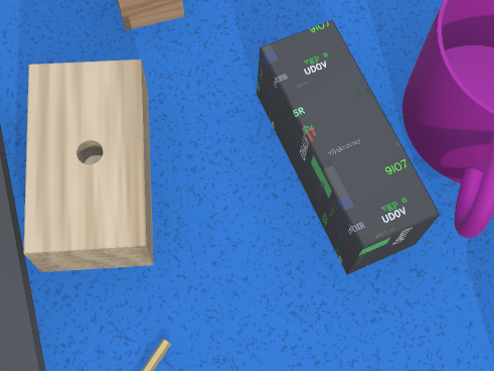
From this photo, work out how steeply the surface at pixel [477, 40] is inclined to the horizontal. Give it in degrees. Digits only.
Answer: 86
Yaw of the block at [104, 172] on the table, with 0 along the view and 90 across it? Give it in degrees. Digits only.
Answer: 7
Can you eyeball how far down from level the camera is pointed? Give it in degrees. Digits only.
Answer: 69
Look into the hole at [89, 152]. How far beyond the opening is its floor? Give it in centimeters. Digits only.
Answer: 1.8
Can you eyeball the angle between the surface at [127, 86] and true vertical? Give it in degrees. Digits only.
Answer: 90
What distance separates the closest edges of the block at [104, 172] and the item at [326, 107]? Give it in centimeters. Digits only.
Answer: 5.7
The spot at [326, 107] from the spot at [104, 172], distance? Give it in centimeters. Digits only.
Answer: 10.6
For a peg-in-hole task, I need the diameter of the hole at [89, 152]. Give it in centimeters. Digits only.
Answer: 1.2
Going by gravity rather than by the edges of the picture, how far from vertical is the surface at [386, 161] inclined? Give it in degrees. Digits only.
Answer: 90
